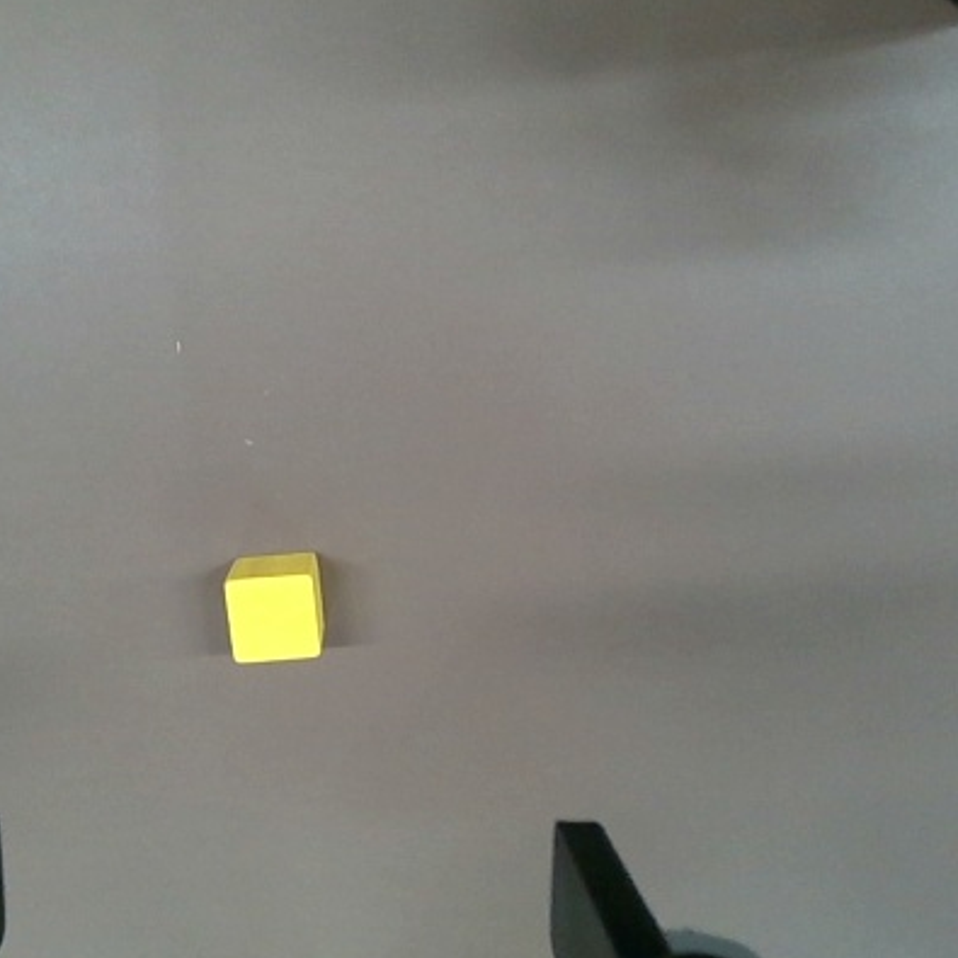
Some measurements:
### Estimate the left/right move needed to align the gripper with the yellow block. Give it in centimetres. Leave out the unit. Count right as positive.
-2.8

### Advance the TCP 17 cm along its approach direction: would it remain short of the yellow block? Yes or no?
Yes

